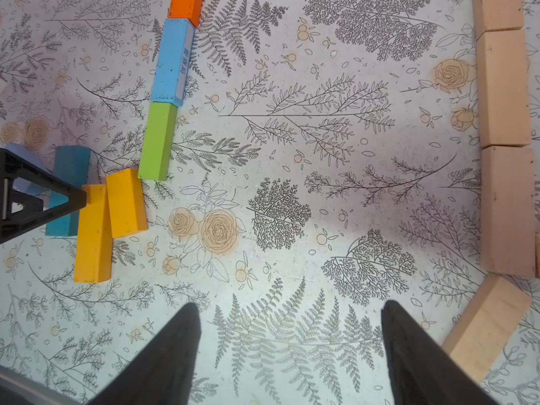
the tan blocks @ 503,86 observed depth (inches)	8.0
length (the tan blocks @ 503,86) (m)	0.089
